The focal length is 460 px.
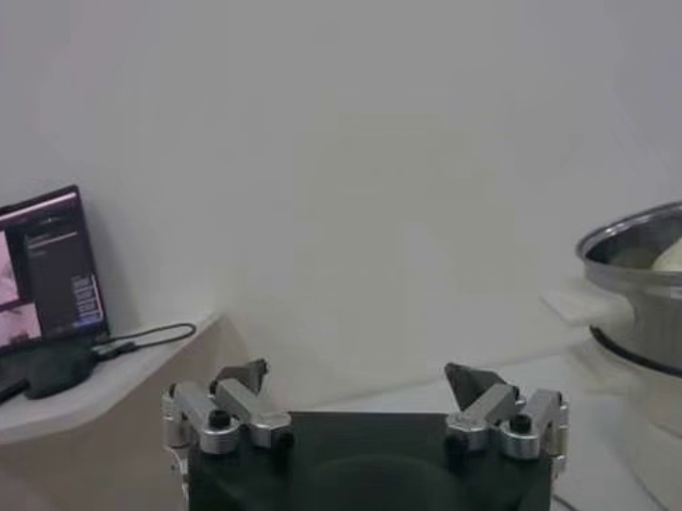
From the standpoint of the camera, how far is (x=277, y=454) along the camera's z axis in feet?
0.480

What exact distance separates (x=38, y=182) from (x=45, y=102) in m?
0.134

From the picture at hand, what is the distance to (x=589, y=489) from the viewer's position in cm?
42.2

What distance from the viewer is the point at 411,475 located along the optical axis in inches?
5.23

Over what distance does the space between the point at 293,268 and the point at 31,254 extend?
17.40 inches

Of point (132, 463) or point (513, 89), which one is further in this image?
point (132, 463)

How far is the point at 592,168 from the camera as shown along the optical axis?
26.04 inches

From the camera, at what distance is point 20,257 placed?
0.758 meters

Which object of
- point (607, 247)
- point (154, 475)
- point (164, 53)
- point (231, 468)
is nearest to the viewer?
point (231, 468)

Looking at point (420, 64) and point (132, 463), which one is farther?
point (132, 463)

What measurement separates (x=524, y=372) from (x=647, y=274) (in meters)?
0.404

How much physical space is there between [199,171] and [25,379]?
37.5 cm

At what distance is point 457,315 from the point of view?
0.714 meters

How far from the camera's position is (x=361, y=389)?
0.749 meters

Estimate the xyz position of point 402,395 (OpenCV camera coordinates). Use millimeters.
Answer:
(96, 219, 715)

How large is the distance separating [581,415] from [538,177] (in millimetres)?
334

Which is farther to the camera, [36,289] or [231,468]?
[36,289]

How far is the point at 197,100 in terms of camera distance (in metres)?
0.719

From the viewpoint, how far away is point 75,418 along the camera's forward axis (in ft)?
1.412

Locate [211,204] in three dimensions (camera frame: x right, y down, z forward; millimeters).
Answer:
(-209, -82, 739)

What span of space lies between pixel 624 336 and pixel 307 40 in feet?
1.889

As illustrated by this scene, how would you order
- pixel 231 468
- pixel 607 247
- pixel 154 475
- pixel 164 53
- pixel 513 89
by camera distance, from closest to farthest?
pixel 231 468 < pixel 607 247 < pixel 513 89 < pixel 164 53 < pixel 154 475

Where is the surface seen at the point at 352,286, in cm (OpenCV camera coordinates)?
(1.8, 5.0, 72.9)
